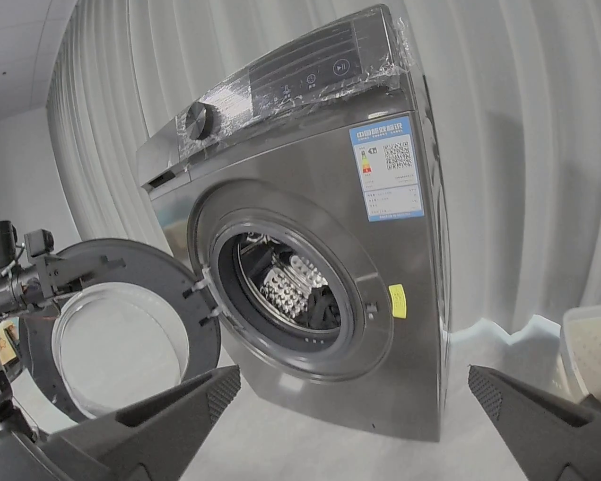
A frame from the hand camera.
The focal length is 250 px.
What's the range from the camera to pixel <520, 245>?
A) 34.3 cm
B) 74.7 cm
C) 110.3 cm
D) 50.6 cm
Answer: D) 50.6 cm
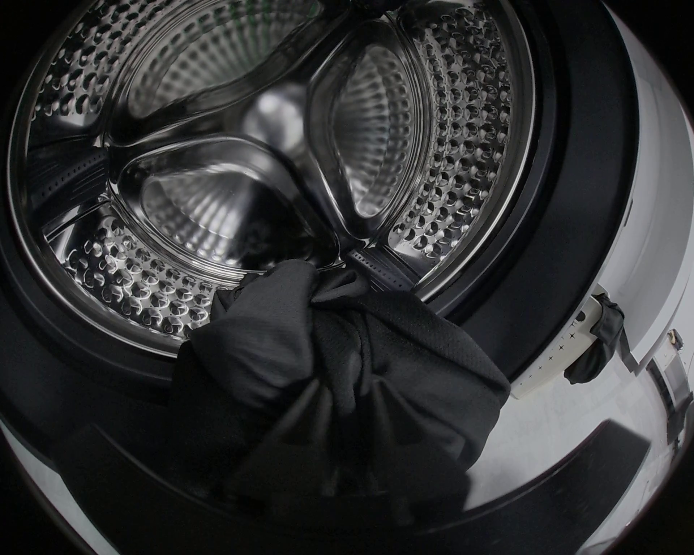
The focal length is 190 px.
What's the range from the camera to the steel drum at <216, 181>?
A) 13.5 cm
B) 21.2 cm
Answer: B) 21.2 cm
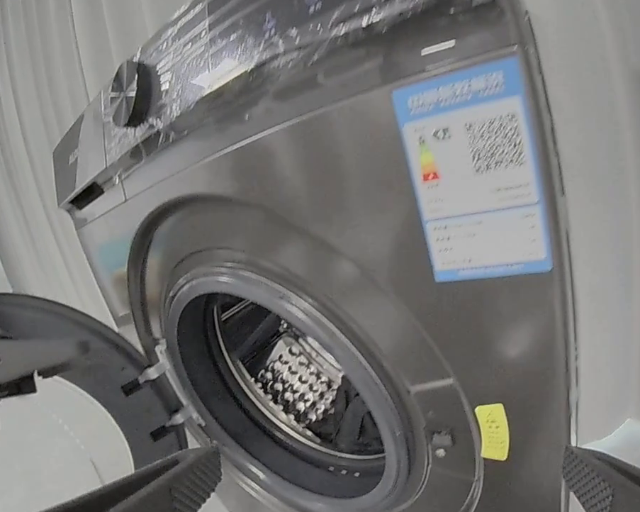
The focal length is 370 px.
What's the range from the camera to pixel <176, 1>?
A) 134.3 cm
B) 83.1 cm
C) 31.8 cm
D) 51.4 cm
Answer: B) 83.1 cm
